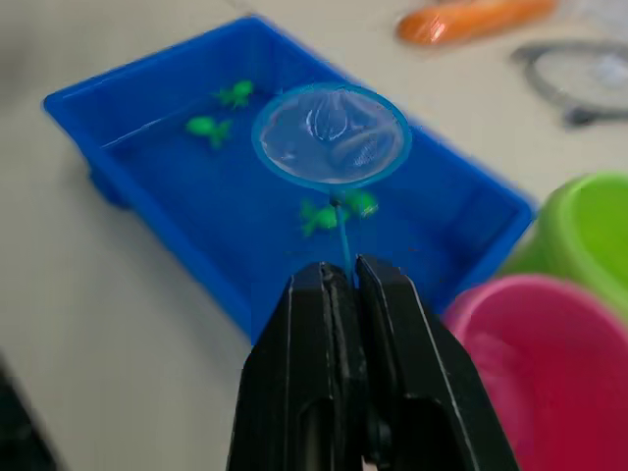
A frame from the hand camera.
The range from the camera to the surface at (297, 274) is 8.4 cm.
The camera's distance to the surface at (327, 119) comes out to 18.8 cm.
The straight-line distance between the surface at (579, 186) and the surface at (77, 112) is 34.6 cm.
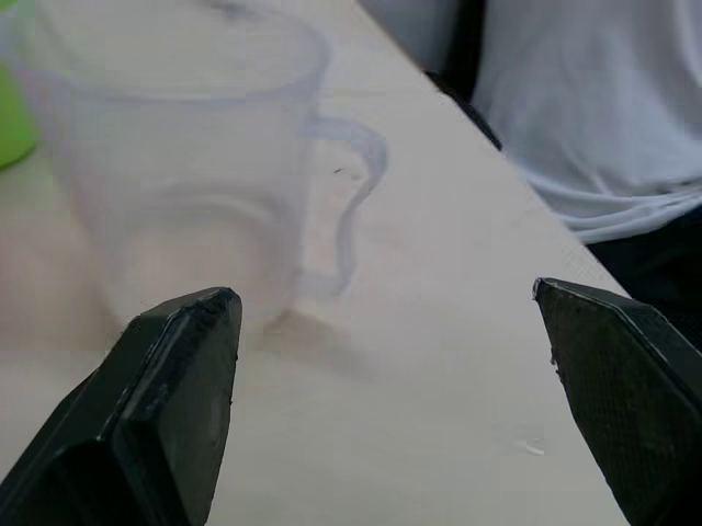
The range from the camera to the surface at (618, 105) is 57.4 cm.
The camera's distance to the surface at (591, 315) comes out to 7.6 cm.
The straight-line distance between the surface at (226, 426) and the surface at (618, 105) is 66.7 cm.
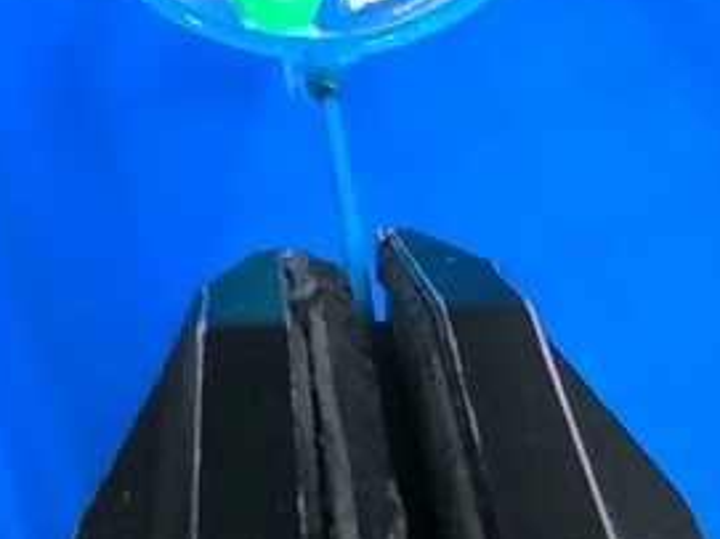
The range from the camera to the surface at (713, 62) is 24.0 cm.
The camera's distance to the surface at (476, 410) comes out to 6.7 cm.
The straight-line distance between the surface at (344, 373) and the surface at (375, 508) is 1.1 cm.
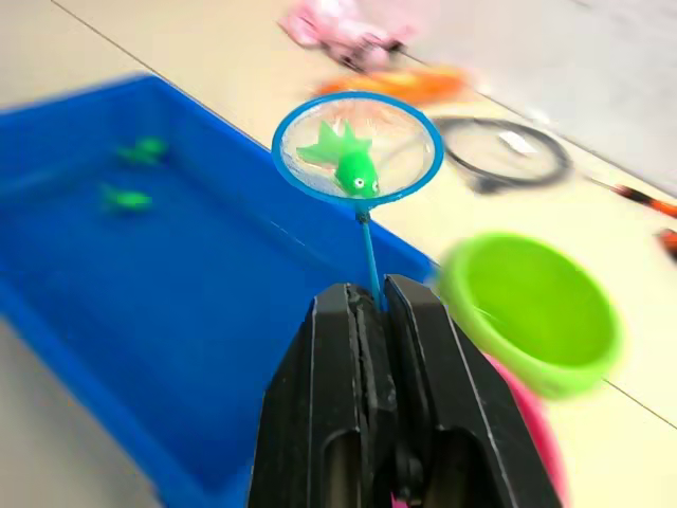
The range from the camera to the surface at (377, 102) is 19.8 cm.
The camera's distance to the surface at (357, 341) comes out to 6.9 cm.
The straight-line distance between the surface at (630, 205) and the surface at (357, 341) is 57.2 cm.
